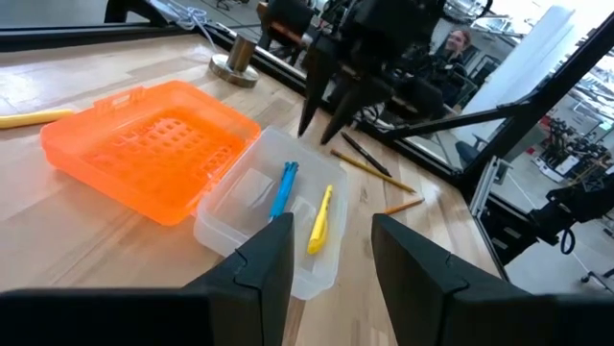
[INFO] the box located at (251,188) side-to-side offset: 3.1 inches to the left
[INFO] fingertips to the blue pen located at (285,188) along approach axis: 9.9 inches
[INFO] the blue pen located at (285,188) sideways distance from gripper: 1.6 inches to the left
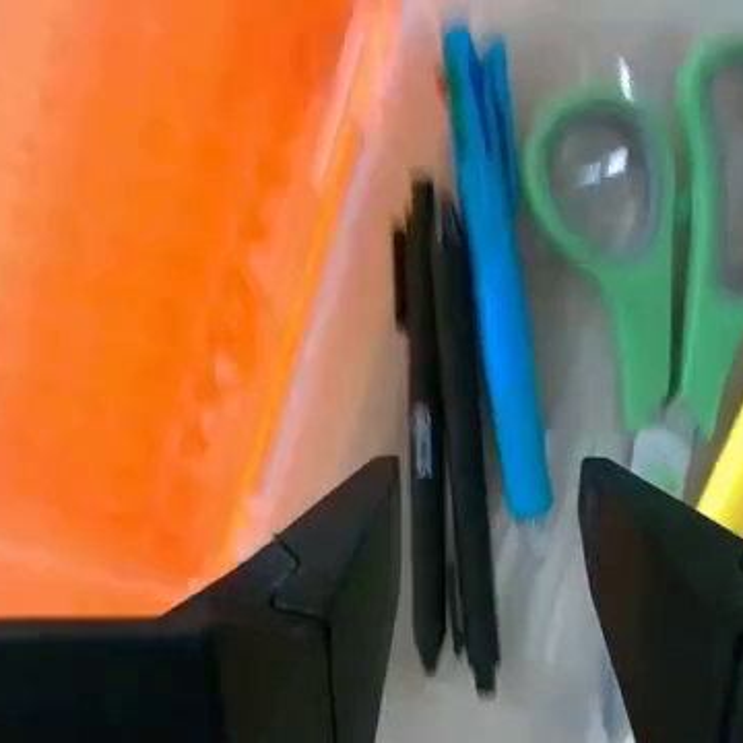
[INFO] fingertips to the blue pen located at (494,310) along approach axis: 3.2 inches
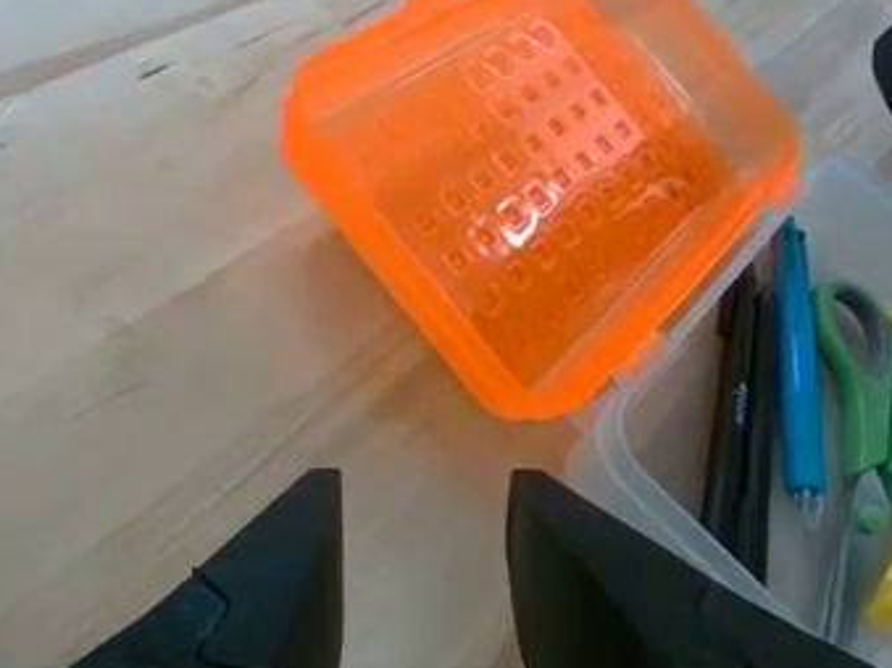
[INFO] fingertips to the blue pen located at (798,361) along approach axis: 8.0 inches
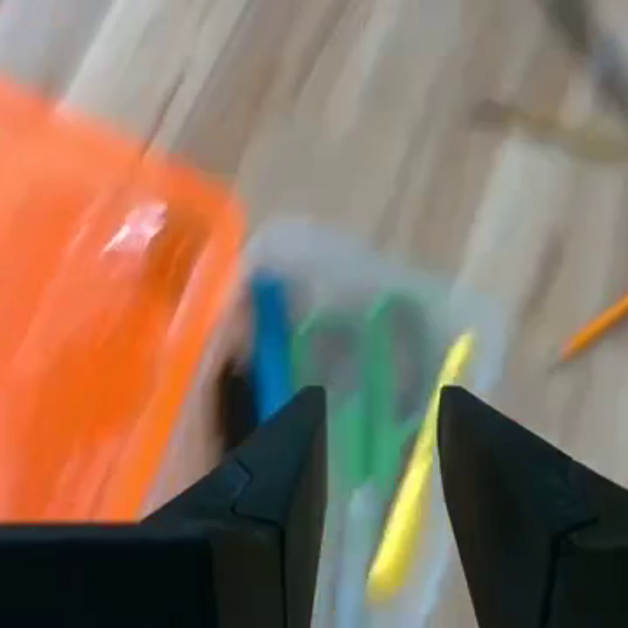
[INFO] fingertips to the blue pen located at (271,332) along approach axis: 6.2 inches
